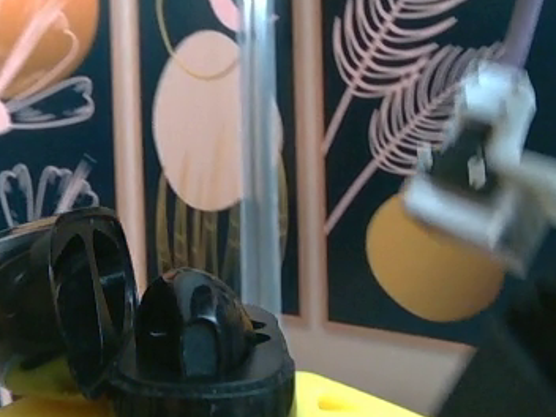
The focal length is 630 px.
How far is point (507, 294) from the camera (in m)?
0.751
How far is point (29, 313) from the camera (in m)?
0.069
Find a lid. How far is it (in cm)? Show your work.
Pixel: (49, 286)
Endpoints: (38, 222), (59, 393)
Span in the image = √((59 - 38)² + (393 - 222)²) = 172 px
Real span ≈ 2.0 cm
Depth = focal length · real span / span in the image = 630 · 2.0 / 172 = 7.3 cm
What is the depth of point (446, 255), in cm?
79.4
